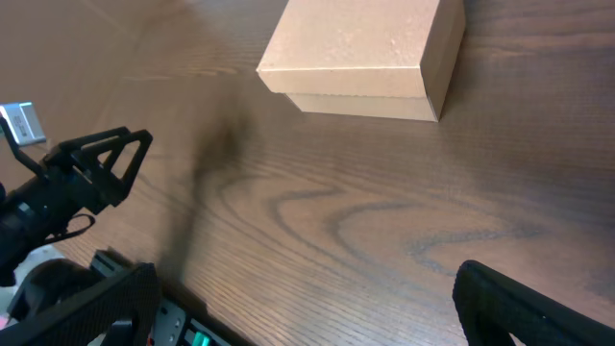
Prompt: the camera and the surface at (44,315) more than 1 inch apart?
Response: Yes.

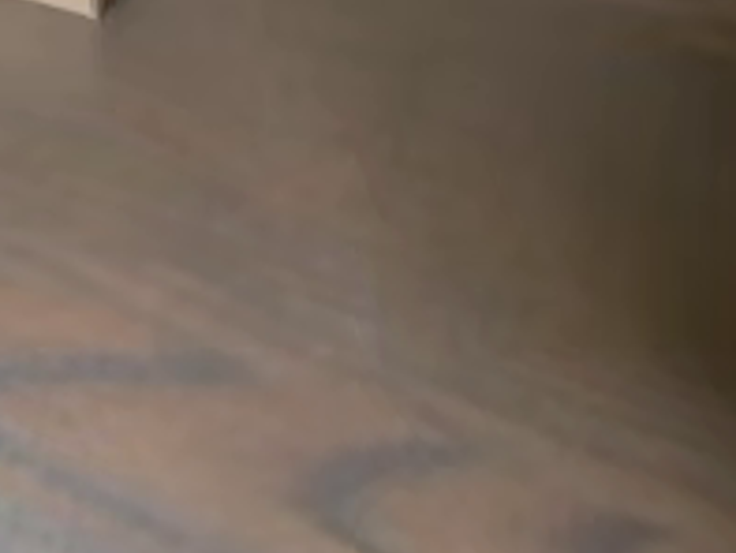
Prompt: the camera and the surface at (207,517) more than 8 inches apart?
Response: Yes.

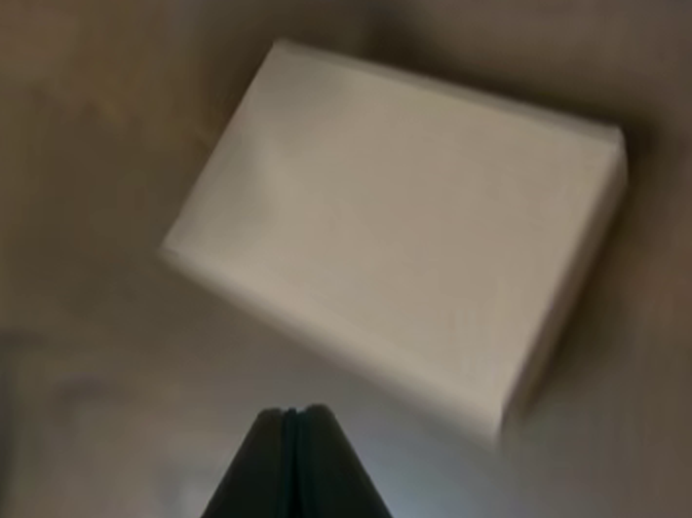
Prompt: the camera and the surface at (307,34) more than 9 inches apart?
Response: Yes.

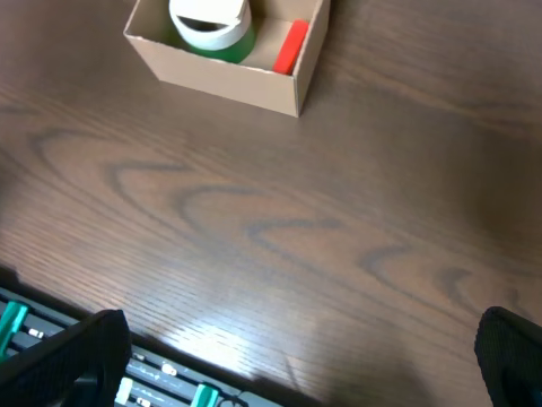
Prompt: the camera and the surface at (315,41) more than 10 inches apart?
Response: Yes.

